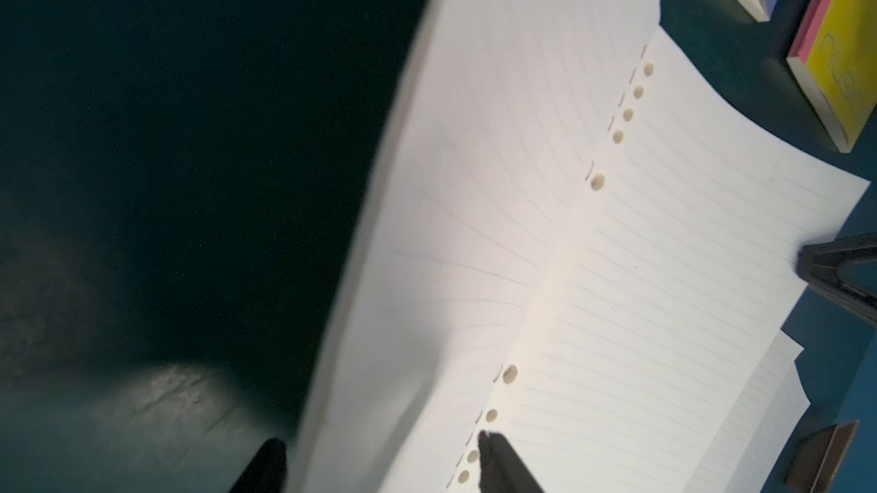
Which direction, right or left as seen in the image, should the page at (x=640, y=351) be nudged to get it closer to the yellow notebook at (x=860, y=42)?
right
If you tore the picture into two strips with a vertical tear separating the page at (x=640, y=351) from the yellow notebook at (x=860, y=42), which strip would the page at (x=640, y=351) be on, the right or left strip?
left
